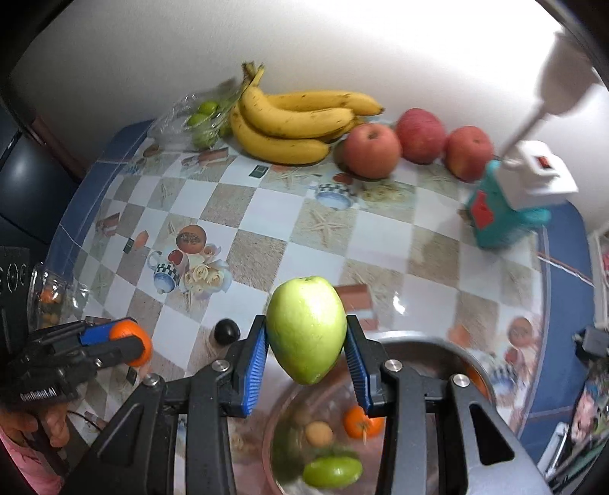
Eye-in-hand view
Say which is nearer to the lens: the green fruit located at column 307, row 330 or the surface at column 361, row 451.
The green fruit located at column 307, row 330 is closest.
Is the bananas located at column 293, row 122 less than 6.8 inches away from where the picture was taken? Answer yes or no.
no
How much distance separates the camera from the surface at column 245, row 95?
Roughly 11.1 inches from the viewpoint.
What's the camera depth reading for the patterned checkered oilcloth located at column 267, row 248?
Somewhere near 10.5 inches.
I want the depth gap: how far behind the surface at column 499, row 270 is the surface at column 278, row 96?
2.9 inches, approximately.
Distance of the surface at column 138, row 206 from the lens?
The depth is 13.2 inches.
What's the camera's distance to the surface at column 402, row 228?
10.0 inches from the camera.
